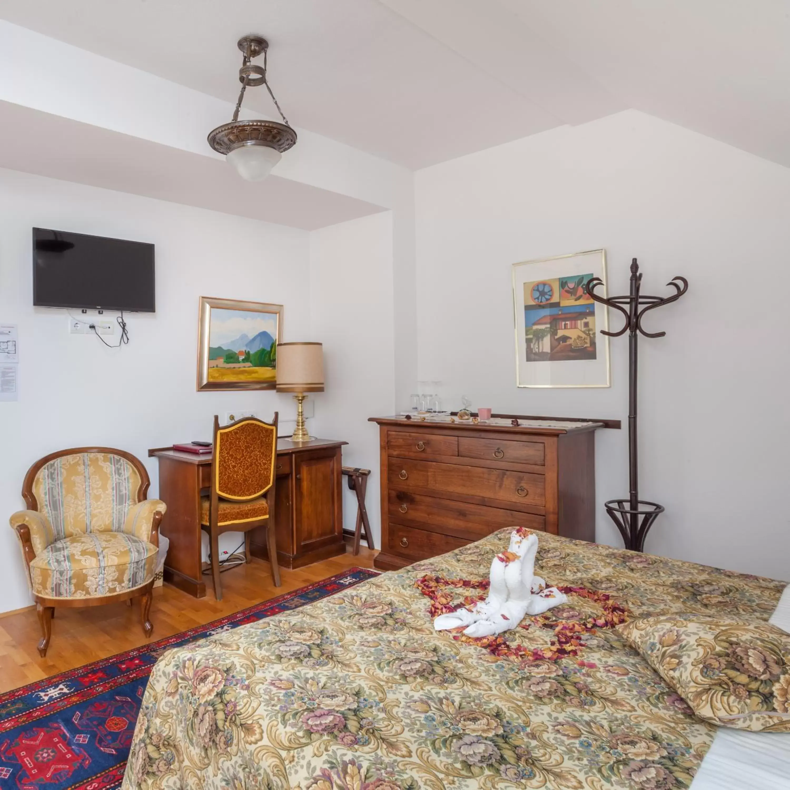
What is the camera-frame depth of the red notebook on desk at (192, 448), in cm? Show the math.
Opposite edges: (172, 448), (212, 448)
True size across the view ≈ 26.2 cm
Size in pixels = 212 - 172 = 40 px
Focal length ≈ 570 px
Depth = focal length · true size / size in pixels = 570 · 26.2 / 40 = 373.4 cm
